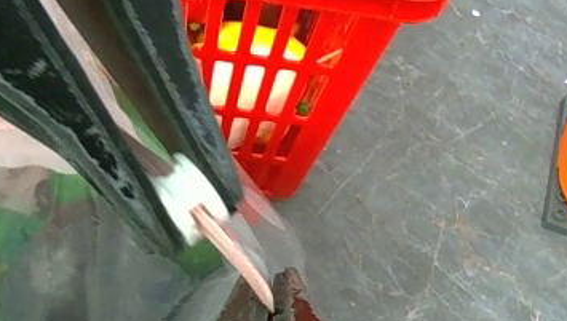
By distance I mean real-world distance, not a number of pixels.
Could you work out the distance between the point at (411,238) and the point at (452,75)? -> Just about 6.3 in.
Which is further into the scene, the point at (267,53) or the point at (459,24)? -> The point at (459,24), I'd say.
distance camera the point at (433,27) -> Around 23.5 in.
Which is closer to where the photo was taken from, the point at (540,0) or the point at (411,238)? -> It looks like the point at (411,238) is nearer.
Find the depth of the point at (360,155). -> About 20.2 in.
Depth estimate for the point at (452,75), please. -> The camera is 22.4 in from the point at (452,75).
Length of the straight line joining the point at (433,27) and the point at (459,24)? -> About 1.0 in, straight-line.
